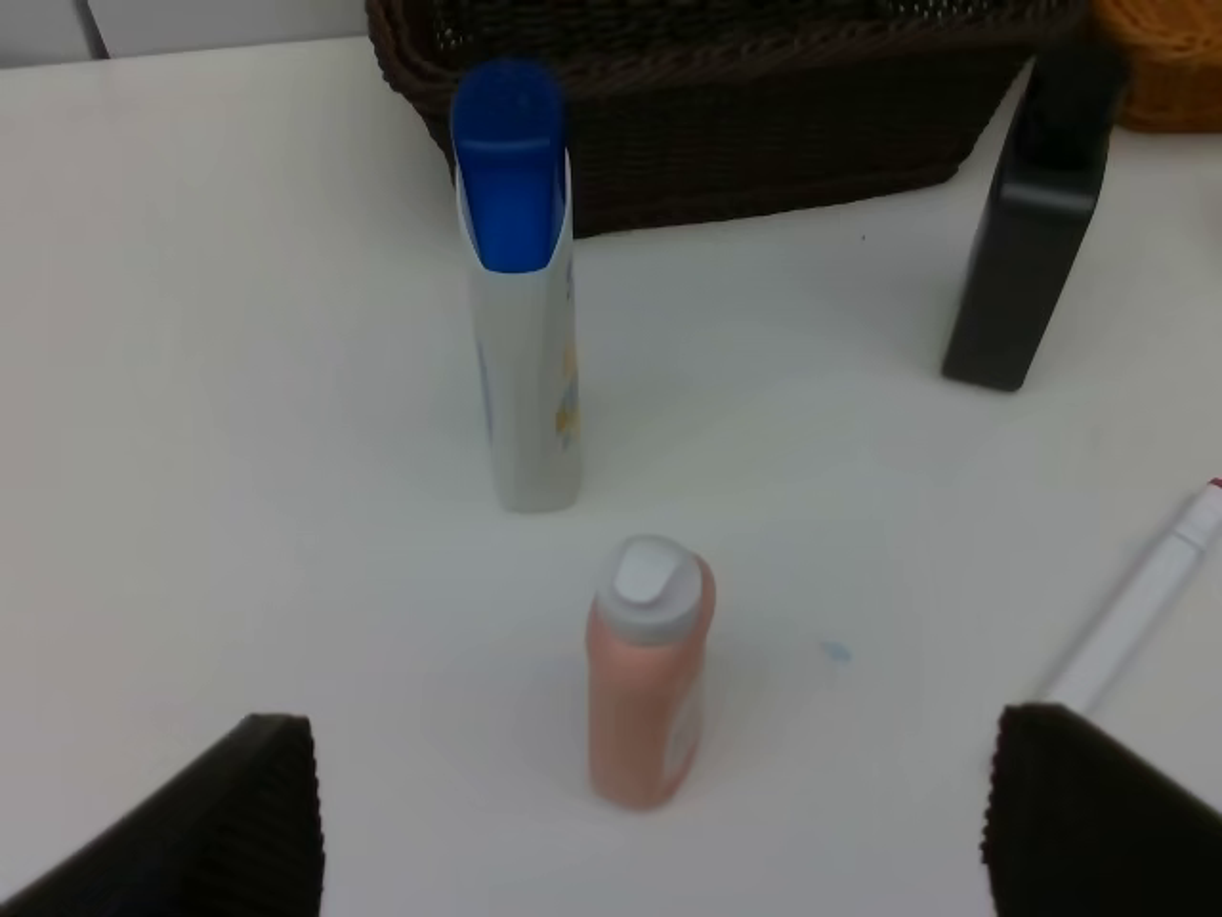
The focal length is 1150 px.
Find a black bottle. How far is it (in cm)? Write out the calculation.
Location: (1030, 232)
Endpoints: (989, 190), (1089, 221)
Size in pixels = √((1089 − 989)² + (221 − 190)²) = 105 px
Real size ≈ 3.6 cm
Depth = focal length × real size / size in pixels = 1150 × 3.6 / 105 = 39.4 cm
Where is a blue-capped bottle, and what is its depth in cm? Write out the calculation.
Location: (520, 287)
Endpoints: (471, 289), (574, 281)
Size in pixels = √((574 − 471)² + (289 − 281)²) = 103 px
Real size ≈ 3.2 cm
Depth = focal length × real size / size in pixels = 1150 × 3.2 / 103 = 35.7 cm
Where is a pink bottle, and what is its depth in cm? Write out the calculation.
Location: (650, 673)
Endpoints: (586, 666), (702, 679)
Size in pixels = √((702 − 586)² + (679 − 666)²) = 117 px
Real size ≈ 3.4 cm
Depth = focal length × real size / size in pixels = 1150 × 3.4 / 117 = 33.4 cm
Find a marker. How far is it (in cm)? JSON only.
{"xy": [1140, 606], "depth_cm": 42.6}
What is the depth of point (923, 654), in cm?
41.5
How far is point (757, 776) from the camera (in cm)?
38.8
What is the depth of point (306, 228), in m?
0.534
